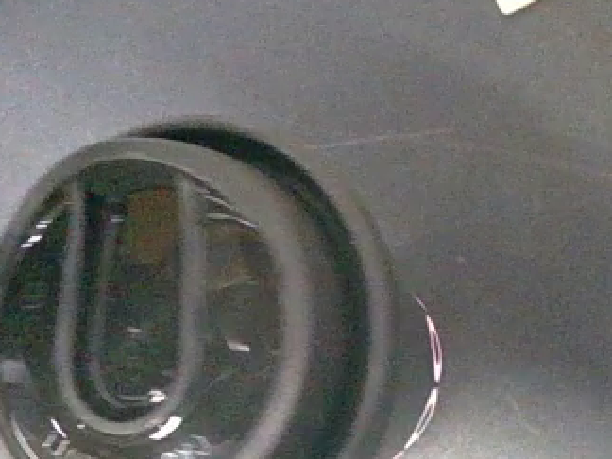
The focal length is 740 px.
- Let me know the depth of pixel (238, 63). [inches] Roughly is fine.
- I'd say 11 inches.
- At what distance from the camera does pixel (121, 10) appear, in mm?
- About 313 millimetres from the camera.
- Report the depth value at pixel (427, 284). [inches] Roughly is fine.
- Approximately 9 inches.
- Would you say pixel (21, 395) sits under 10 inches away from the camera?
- yes
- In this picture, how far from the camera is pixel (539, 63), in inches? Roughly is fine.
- It's roughly 9 inches from the lens.
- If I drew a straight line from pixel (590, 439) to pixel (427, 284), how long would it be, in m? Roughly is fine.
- Approximately 0.07 metres.
